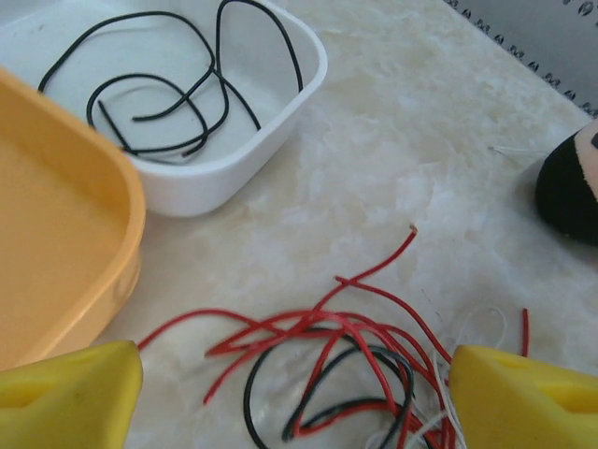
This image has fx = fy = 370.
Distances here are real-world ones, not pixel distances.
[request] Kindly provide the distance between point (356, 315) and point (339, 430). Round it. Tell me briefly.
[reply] My estimate is 0.06 m.
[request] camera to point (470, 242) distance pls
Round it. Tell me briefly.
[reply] It's 0.27 m away.
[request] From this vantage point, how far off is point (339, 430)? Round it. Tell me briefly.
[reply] It's about 0.19 m away.
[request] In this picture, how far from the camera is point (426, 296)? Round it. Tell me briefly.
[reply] Approximately 0.24 m.
